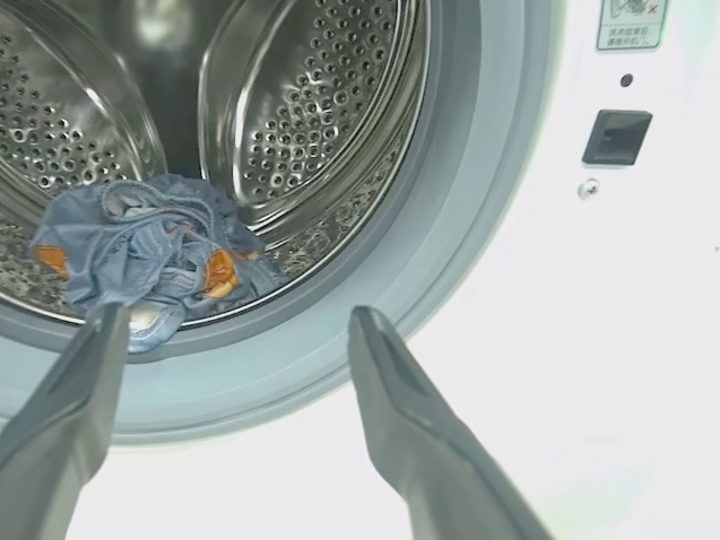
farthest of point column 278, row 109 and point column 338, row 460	point column 278, row 109
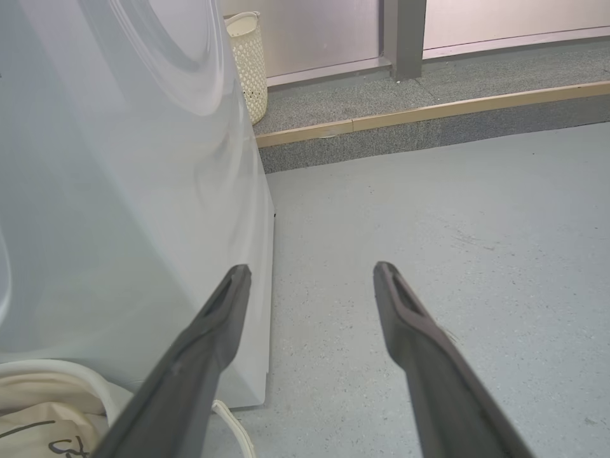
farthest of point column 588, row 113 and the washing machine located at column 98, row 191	point column 588, row 113
